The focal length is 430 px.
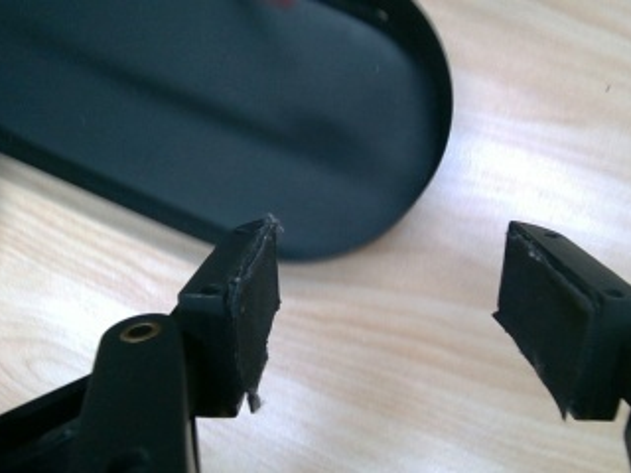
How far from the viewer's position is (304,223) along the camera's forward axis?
222mm

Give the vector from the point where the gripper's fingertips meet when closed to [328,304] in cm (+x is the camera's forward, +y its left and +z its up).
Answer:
(10.6, 1.2, -2.8)

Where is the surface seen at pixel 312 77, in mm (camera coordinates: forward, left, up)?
(230, 1, 85)

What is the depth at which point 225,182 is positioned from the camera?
229 mm

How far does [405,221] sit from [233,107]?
109mm

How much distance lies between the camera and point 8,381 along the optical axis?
0.755ft

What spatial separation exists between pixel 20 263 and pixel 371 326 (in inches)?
7.31

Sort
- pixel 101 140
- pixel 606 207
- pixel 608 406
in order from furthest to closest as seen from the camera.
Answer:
1. pixel 101 140
2. pixel 606 207
3. pixel 608 406

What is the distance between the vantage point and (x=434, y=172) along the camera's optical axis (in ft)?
0.68

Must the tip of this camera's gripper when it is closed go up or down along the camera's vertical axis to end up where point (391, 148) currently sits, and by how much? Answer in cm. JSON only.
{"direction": "up", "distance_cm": 5.2}

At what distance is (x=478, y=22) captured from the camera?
22.7 cm

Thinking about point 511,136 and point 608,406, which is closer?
point 608,406

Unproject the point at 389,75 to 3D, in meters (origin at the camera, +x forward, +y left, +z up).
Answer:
(0.225, -0.040, 0.086)

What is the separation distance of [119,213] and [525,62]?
0.23 meters

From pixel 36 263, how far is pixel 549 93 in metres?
0.28

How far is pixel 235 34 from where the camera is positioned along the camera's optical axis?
0.24 m

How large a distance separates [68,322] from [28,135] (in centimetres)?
10.3

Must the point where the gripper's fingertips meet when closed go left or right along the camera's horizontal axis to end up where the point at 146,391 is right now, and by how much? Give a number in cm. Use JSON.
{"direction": "left", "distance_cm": 4.1}

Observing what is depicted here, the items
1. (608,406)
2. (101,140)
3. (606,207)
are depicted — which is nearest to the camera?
(608,406)

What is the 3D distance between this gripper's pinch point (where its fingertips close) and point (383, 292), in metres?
0.11

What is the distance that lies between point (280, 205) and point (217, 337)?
15.6cm

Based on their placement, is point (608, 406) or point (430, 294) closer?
point (608, 406)

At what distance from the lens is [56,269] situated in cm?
23.5

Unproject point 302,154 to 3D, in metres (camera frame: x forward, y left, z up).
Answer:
(0.226, 0.006, 0.043)

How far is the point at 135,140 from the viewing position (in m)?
0.24

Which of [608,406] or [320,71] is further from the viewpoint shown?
[320,71]

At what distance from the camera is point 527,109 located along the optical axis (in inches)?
8.58
